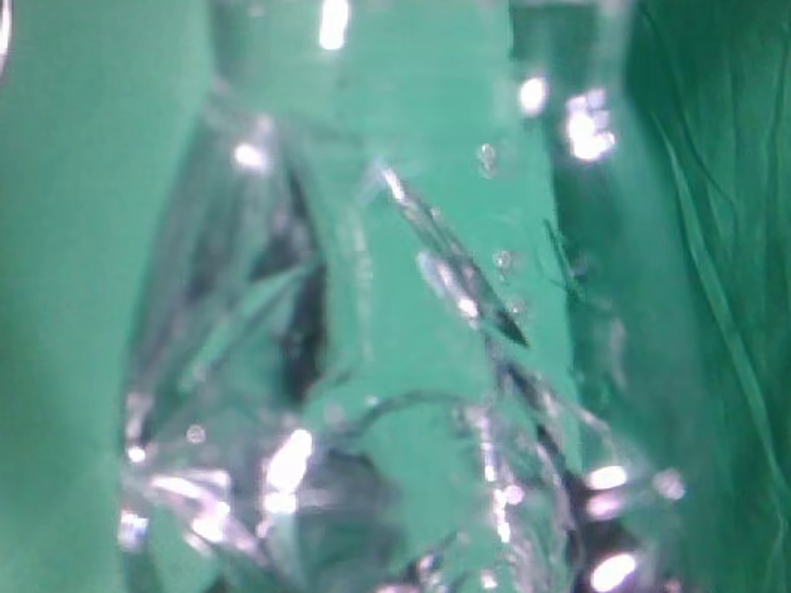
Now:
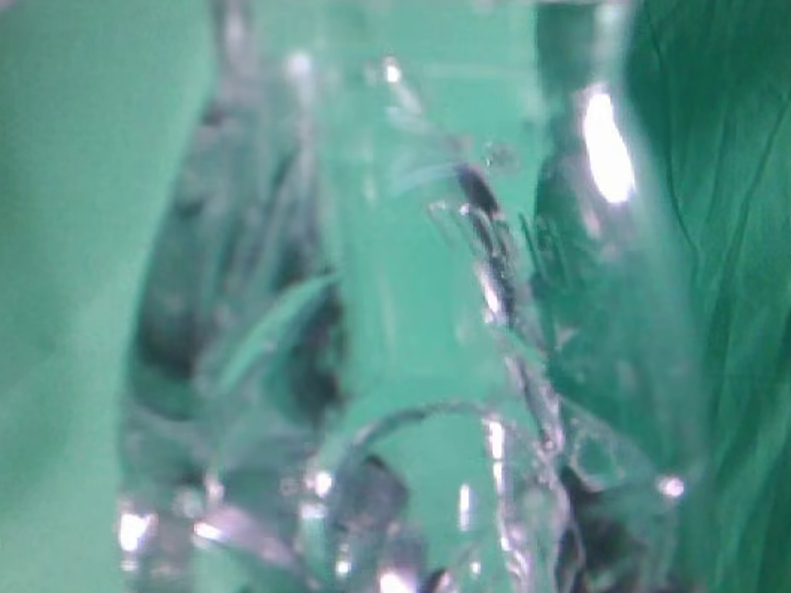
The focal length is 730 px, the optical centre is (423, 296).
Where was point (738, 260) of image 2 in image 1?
[778, 202]
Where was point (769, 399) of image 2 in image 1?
out of view
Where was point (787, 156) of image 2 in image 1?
out of view
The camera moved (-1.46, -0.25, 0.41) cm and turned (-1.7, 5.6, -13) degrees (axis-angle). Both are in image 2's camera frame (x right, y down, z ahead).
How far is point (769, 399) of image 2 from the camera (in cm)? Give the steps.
In image 1: out of view, so can't triangulate
Depth by eye ≈ 37.7 cm
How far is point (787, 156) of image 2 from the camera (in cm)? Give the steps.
In image 1: out of view, so can't triangulate
Depth by eye ≈ 39.5 cm
